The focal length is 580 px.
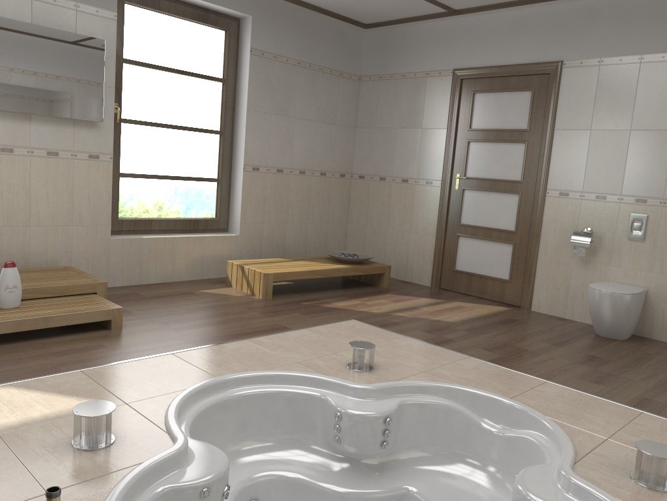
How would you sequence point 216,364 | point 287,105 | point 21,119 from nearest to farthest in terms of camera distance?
point 216,364 → point 21,119 → point 287,105

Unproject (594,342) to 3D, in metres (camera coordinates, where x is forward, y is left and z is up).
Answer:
(4.17, -1.89, -0.67)

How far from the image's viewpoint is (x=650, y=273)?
441cm

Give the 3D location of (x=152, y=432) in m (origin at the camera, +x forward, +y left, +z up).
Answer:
(2.27, 0.71, -0.72)

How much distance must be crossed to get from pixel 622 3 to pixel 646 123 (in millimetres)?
962

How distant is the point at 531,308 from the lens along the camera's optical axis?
16.7 feet

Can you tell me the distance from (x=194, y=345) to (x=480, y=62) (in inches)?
146

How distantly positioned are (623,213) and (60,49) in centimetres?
437

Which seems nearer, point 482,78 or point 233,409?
point 233,409

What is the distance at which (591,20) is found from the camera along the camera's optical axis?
15.2 feet

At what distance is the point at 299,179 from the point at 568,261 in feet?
8.88

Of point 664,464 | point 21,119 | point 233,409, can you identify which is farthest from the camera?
point 21,119

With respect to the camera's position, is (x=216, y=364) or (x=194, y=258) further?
(x=194, y=258)

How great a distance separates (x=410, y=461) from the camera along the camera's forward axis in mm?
2950

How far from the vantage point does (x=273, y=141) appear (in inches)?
223

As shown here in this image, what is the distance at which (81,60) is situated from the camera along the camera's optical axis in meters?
4.19

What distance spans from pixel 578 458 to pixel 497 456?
1.84 ft

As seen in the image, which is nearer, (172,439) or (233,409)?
(172,439)

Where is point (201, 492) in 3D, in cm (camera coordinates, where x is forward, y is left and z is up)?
(204, 47, -86)

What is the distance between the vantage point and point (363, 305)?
15.6ft

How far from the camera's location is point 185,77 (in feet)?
16.7

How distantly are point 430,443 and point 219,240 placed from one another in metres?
3.06

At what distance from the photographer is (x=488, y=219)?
17.7ft
